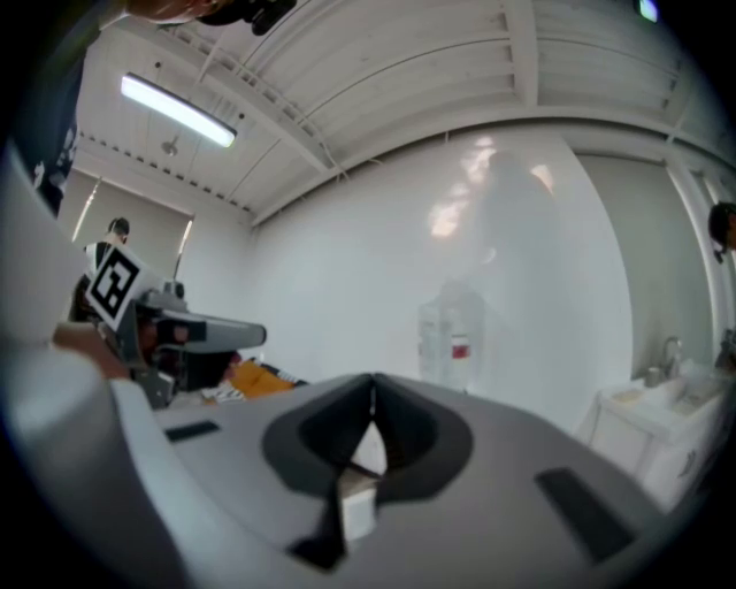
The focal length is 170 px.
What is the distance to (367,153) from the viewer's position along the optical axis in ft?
4.50

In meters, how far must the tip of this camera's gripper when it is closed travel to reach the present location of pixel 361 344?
1.11

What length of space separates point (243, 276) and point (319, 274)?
177.8 cm

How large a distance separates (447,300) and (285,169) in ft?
7.35

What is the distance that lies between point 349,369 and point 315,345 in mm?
386

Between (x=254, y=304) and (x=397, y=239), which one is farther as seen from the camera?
(x=254, y=304)

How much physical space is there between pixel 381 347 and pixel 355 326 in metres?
0.25

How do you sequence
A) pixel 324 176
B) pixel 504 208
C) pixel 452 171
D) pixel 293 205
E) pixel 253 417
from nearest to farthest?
pixel 253 417, pixel 504 208, pixel 452 171, pixel 324 176, pixel 293 205

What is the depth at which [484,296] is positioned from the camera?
843 mm

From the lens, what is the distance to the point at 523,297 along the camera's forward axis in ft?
2.42

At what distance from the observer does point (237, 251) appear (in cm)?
229.1

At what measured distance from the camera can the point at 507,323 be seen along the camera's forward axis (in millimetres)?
756

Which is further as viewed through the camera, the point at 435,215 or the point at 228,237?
the point at 228,237

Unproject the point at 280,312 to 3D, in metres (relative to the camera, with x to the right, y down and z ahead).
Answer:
(-0.995, 0.242, 1.734)

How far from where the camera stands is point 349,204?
1.53 m

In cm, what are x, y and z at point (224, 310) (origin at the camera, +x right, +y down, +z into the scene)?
(-217.2, 29.7, 209.4)

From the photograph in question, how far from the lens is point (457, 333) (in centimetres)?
66.9

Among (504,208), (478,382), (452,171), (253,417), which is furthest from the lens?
(452,171)

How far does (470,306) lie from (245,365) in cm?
229.5

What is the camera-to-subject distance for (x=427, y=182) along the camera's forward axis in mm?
1161

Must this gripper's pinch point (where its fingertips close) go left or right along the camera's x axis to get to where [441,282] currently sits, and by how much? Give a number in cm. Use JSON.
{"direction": "right", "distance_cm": 41.8}

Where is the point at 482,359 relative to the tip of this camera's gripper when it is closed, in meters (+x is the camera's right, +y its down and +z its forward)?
(0.589, 0.313, 0.677)

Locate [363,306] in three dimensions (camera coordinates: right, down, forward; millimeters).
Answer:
(-56, 118, 1220)

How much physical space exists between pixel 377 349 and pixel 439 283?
0.57 metres

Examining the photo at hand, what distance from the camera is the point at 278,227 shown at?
2.16 m

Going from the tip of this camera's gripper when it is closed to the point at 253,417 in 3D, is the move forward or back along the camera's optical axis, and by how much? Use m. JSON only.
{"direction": "back", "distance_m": 0.060}

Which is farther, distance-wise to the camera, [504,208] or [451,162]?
[451,162]
